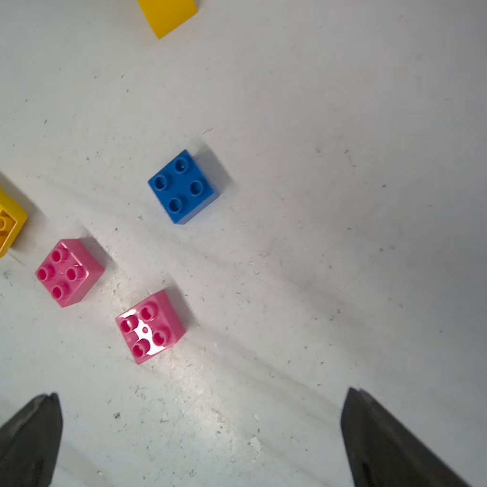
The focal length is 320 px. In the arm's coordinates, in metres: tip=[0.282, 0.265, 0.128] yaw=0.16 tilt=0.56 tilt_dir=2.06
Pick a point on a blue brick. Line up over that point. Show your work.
Blue brick: at (183, 190)
Going straight down, the gripper lands at: (234, 327)
Gap right in the picture ≈ -0.029 m
Gap up in the picture ≈ 0.081 m
Picture right, in the arm's axes = (cos(yaw), sin(yaw)) = (cos(0.16), sin(0.16)) = (0.987, 0.159)
Picture up, in the arm's axes = (-sin(yaw), cos(yaw)) = (-0.159, 0.987)
Move = gap right × picture right + gap up × picture up = -0.029 × (0.987, 0.159) + 0.081 × (-0.159, 0.987) = (-0.042, 0.075) m
Target = tip + move = (0.282, 0.265) + (-0.042, 0.075) = (0.240, 0.340) m
Length of the move = √((-0.042)² + 0.075²) = 0.086 m
Lined up to begin with (within 0.02 m)? 0.086 ≥ 0.02, so no
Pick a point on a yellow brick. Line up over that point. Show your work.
Yellow brick: at (155, 4)
Going straight down, the gripper lands at: (234, 327)
Gap right in the picture ≈ -0.048 m
Gap up in the picture ≈ 0.193 m
Picture right, in the arm's axes = (cos(yaw), sin(yaw)) = (cos(0.16), sin(0.16)) = (0.987, 0.159)
Picture up, in the arm's axes = (-sin(yaw), cos(yaw)) = (-0.159, 0.987)
Move = gap right × picture right + gap up × picture up = -0.048 × (0.987, 0.159) + 0.193 × (-0.159, 0.987) = (-0.078, 0.183) m
Target = tip + move = (0.282, 0.265) + (-0.078, 0.183) = (0.204, 0.448) m
Length of the move = √((-0.078)² + 0.183²) = 0.199 m
Lined up to begin with (within 0.02 m)? 0.199 ≥ 0.02, so no
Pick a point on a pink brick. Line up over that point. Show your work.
Pink brick: at (70, 271)
Going straight down, the gripper lands at: (234, 327)
Gap right in the picture ≈ -0.106 m
Gap up in the picture ≈ 0.033 m
Picture right, in the arm's axes = (cos(yaw), sin(yaw)) = (cos(0.16), sin(0.16)) = (0.987, 0.159)
Picture up, in the arm's axes = (-sin(yaw), cos(yaw)) = (-0.159, 0.987)
Move = gap right × picture right + gap up × picture up = -0.106 × (0.987, 0.159) + 0.033 × (-0.159, 0.987) = (-0.110, 0.016) m
Target = tip + move = (0.282, 0.265) + (-0.110, 0.016) = (0.172, 0.281) m
Length of the move = √((-0.110)² + 0.016²) = 0.111 m
Lined up to begin with (within 0.02 m)? 0.111 ≥ 0.02, so no
